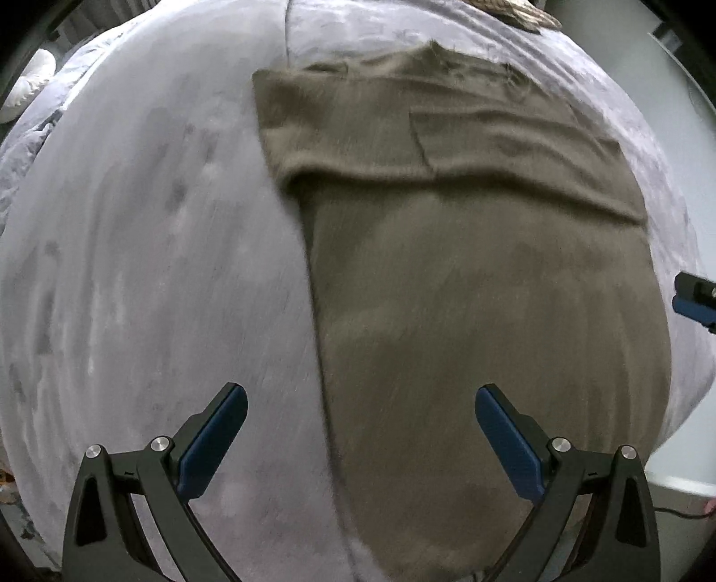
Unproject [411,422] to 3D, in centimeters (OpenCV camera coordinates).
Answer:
(2.9, 6.6, 14.4)

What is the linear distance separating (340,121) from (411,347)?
0.560 ft

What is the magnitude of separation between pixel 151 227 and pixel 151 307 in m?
0.055

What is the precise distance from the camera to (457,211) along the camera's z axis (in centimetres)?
17.3

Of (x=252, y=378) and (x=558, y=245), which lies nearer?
(x=252, y=378)

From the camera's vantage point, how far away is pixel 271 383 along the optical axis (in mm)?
141

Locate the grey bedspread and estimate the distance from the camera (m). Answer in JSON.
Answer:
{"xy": [148, 268], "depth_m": 0.132}

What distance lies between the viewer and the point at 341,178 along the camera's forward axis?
0.169 meters

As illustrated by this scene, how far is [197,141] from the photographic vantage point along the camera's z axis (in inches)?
6.18

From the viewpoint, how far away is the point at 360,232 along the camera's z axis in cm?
16.4

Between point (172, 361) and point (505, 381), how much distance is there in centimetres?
19.8

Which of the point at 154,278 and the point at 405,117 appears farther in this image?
the point at 405,117

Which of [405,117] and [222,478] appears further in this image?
[405,117]

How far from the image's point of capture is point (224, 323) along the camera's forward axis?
0.455 ft

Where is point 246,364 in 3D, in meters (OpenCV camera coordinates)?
(-0.061, 0.032, 0.138)

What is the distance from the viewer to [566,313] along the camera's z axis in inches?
6.45

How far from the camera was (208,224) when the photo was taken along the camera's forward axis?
14.8cm

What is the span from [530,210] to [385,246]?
0.407ft

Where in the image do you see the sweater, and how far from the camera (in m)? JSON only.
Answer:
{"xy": [483, 286], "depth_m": 0.164}
